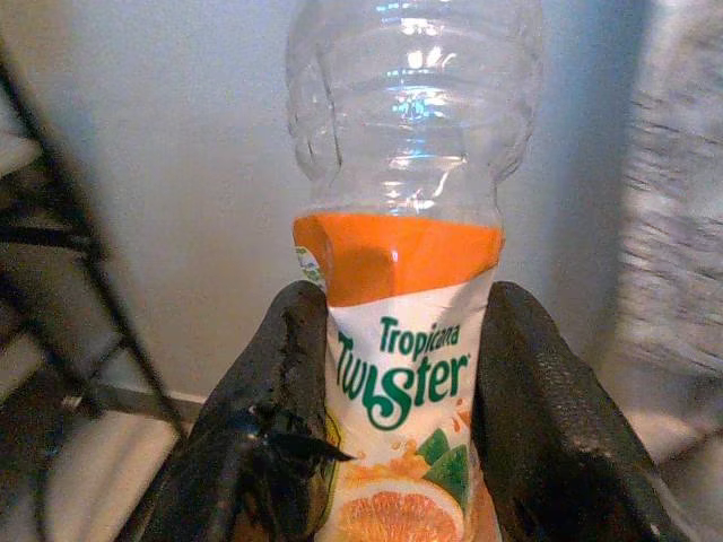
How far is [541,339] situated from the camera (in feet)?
0.223

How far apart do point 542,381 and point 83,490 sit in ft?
3.352

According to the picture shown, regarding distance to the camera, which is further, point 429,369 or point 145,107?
point 145,107

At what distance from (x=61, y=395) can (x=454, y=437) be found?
101.9cm

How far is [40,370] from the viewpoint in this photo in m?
0.846

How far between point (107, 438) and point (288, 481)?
1030 millimetres

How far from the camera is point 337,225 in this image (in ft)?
0.232

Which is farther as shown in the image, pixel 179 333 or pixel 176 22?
pixel 179 333

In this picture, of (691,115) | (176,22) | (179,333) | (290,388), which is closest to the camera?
(290,388)

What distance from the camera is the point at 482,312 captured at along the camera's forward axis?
0.073 m

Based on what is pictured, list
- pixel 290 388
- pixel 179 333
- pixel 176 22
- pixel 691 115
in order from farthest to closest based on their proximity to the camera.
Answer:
pixel 179 333 > pixel 176 22 > pixel 691 115 > pixel 290 388

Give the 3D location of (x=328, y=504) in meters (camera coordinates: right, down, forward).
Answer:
(-0.005, 0.036, 0.070)

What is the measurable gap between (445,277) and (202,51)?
0.572 meters

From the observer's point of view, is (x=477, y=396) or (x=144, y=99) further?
(x=144, y=99)

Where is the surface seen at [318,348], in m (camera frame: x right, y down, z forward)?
(-0.007, 0.013, 0.074)

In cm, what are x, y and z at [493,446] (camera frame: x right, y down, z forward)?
(2.1, 2.7, 7.1)

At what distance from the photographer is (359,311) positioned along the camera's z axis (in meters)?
0.069

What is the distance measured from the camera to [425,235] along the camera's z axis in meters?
0.065

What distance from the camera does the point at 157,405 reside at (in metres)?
0.913

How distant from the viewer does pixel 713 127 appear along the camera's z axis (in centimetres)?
30.3

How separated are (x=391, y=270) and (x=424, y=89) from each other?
34 mm

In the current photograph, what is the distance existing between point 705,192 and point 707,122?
0.046m

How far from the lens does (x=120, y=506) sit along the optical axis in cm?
82.8
